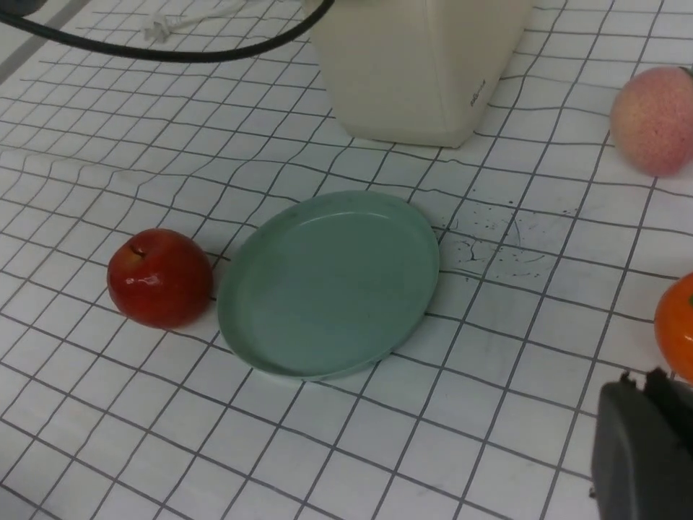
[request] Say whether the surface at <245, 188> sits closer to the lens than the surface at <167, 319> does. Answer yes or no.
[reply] No
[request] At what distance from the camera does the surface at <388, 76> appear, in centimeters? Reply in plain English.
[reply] I'd say 54.1cm.
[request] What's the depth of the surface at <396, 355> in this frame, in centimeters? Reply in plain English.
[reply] Approximately 48.1cm.
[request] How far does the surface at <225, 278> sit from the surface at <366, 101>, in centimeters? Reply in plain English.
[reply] Looks like 19.7cm.
